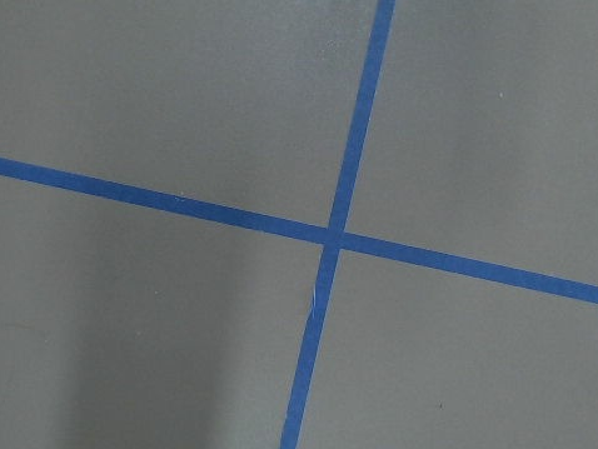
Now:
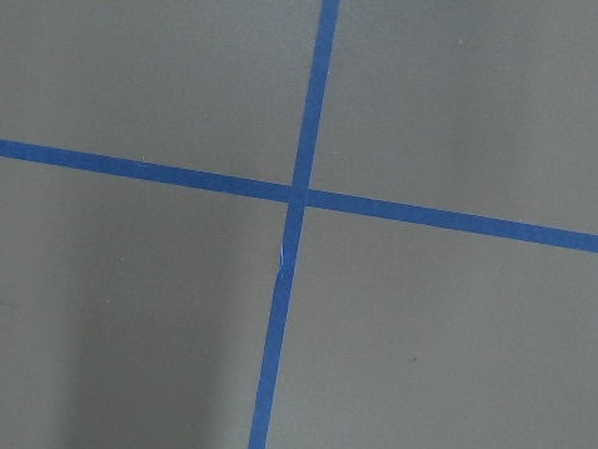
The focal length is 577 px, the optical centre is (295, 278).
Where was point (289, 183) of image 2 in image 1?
[325, 225]
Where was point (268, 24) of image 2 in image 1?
[312, 67]
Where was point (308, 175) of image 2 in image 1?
[344, 219]
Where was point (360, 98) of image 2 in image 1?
[400, 145]
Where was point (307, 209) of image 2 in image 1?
[342, 252]
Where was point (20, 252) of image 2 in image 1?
[53, 279]
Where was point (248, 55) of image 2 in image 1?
[291, 97]
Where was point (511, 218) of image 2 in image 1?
[541, 271]
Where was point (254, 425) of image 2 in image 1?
out of view
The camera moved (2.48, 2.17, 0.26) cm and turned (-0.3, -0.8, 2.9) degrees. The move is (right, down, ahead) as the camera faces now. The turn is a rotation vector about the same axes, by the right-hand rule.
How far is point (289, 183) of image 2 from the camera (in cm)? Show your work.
In image 1: (325, 225)
Lens distortion: small
Without the rotation = (325, 225) rotated by (0.3, 0.8, -2.9) degrees = (330, 220)
Shift in x = 330 - 289 = 41 px
Pixels from centre = 330 - 295 = 35 px
Depth = (focal length * move right - pixels from centre * move ahead) / shift = (577 * 2.48 - 35 * 0.26) / 41 = (1430.96 - 9.1) / 41 = 1421.86 / 41 = 34.7 cm
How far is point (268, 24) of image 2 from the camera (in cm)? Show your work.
In image 1: (312, 67)
Lens distortion: small
Without the rotation = (312, 67) rotated by (0.3, 0.8, -2.9) degrees = (309, 63)
Shift in x = 309 - 268 = 41 px
Pixels from centre = 309 - 295 = 14 px
Depth = (focal length * move right - pixels from centre * move ahead) / shift = (577 * 2.48 - 14 * 0.26) / 41 = (1430.96 - 3.64) / 41 = 1427.32 / 41 = 34.8 cm
